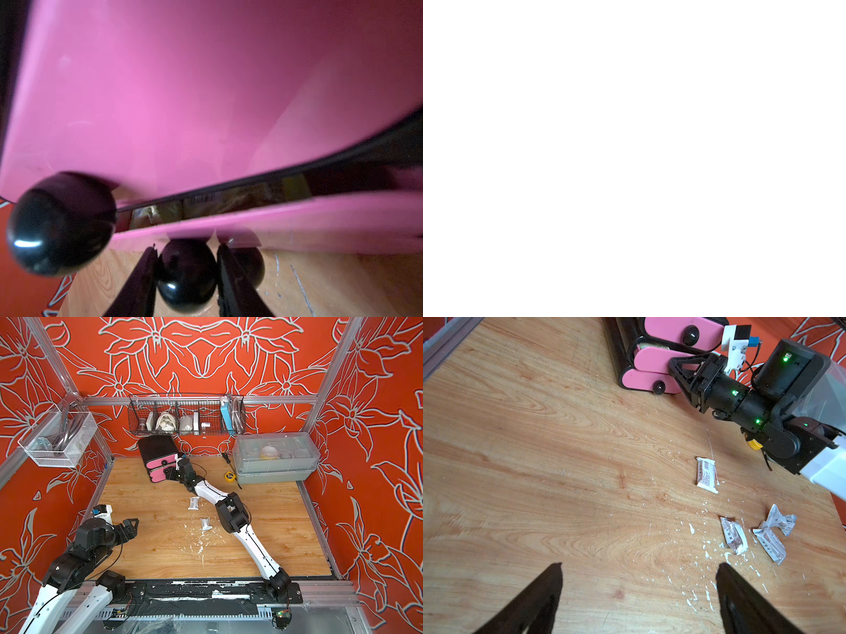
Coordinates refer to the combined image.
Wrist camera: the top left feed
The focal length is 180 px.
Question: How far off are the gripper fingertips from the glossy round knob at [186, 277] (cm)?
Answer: The gap is 2.0 centimetres.

